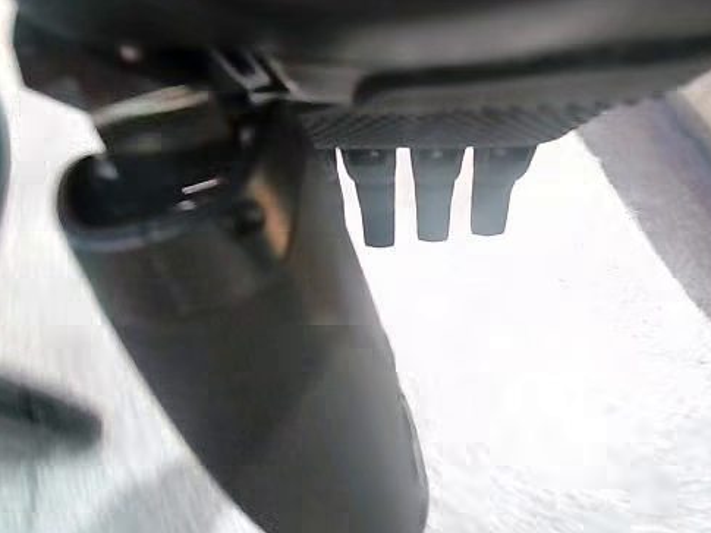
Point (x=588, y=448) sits 44 centimetres from the camera.
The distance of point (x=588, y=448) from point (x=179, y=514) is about 41 centimetres.
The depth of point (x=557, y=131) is 7 centimetres.
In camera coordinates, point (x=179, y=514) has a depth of 44 centimetres.
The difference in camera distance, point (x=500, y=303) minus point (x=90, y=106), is 49 centimetres.
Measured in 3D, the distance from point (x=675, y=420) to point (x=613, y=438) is 8 centimetres.
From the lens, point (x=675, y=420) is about 46 centimetres away.
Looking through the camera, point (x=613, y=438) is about 45 centimetres away.
